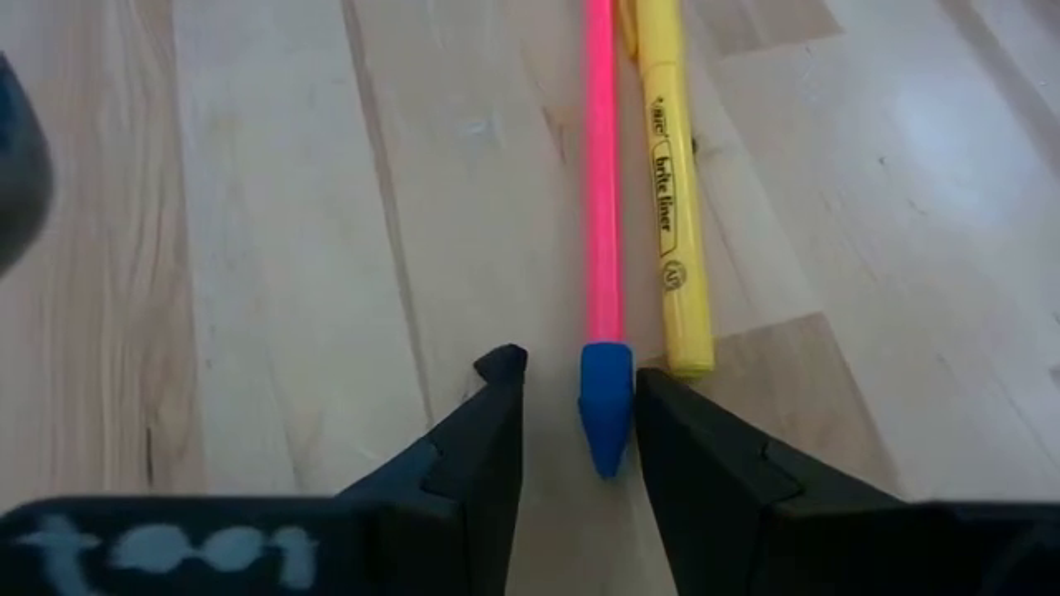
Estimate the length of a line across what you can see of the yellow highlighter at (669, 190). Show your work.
Real span: about 1.0 cm
Opposite edges: (653, 192), (697, 187)
Span in pixels = sqrt((697 - 653)^2 + (192 - 187)^2) = 44 px
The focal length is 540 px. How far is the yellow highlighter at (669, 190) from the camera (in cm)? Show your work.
Distance from the camera = focal length * real span / span in pixels = 540 * 1.0 / 44 = 12.3 cm
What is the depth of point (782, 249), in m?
0.125
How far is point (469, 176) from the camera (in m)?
0.129
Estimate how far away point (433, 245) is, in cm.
12.2
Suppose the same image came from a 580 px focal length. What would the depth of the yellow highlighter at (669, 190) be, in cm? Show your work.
Distance from the camera = focal length * real span / span in pixels = 580 * 1.0 / 44 = 13.2 cm
